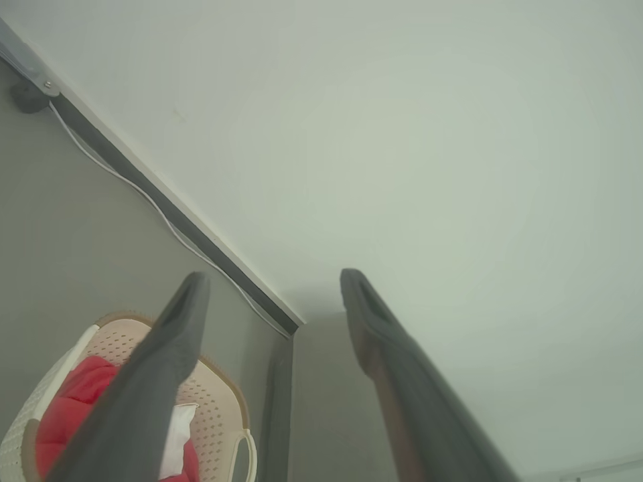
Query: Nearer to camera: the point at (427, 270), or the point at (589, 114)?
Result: The point at (589, 114) is closest.
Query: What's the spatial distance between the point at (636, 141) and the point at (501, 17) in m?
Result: I get 0.381 metres.
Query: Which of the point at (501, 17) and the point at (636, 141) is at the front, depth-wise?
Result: The point at (501, 17) is closer.
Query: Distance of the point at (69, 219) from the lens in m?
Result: Close to 0.549 metres.
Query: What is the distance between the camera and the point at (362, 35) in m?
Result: Somewhere near 0.580 metres.
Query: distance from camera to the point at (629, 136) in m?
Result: Estimated at 0.675 metres.
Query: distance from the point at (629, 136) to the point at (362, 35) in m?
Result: Estimated: 0.556 metres.
